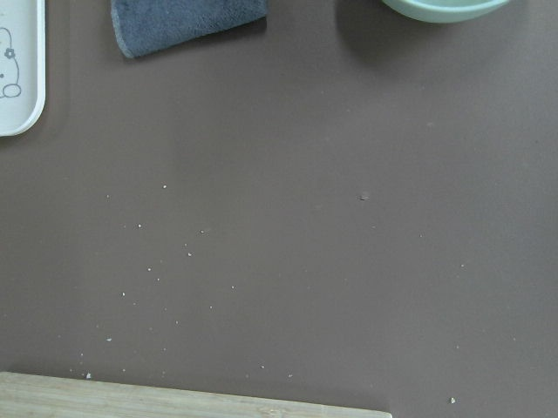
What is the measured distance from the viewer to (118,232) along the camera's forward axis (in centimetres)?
33.6

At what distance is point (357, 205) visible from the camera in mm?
304

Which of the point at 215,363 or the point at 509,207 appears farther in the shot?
the point at 215,363

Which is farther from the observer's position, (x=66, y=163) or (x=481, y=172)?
(x=66, y=163)

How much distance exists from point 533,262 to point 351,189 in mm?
137

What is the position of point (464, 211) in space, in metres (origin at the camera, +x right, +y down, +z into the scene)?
(0.133, 0.003, 0.292)

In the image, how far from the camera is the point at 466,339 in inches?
11.44

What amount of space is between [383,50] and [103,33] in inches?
9.15

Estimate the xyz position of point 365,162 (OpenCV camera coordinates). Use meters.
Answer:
(0.065, -0.034, 0.304)

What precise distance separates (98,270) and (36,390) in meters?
0.11

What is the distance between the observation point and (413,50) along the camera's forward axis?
29.9 cm

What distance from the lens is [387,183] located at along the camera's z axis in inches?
11.85

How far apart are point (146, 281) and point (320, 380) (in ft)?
0.52

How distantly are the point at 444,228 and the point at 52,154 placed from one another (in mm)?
326

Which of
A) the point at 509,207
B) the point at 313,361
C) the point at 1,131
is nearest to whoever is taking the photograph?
the point at 509,207

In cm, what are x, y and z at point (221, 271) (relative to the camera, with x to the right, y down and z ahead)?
(-4.7, 5.1, 32.1)

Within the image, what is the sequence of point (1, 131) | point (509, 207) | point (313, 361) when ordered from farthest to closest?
point (1, 131) > point (313, 361) > point (509, 207)

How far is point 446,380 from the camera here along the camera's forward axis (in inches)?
11.51

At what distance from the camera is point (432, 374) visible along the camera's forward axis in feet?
0.96

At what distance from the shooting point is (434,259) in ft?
0.97

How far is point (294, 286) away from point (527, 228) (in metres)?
0.17

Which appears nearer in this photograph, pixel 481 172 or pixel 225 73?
pixel 481 172

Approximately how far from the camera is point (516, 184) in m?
0.29
